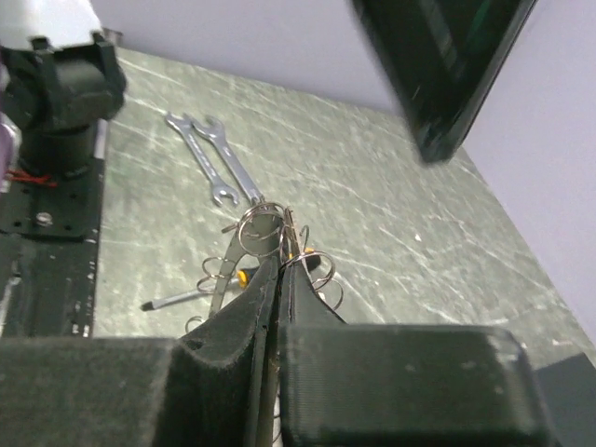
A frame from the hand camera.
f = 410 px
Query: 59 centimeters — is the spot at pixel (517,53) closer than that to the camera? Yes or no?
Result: No.
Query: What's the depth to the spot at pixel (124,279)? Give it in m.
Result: Roughly 0.384 meters from the viewpoint.
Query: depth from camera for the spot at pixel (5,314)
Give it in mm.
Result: About 320 millimeters.
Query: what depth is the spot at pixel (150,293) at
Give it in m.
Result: It's about 0.387 meters away.
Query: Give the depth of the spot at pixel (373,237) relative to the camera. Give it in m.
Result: Close to 0.571 meters.
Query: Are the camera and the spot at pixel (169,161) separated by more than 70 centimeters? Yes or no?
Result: No.
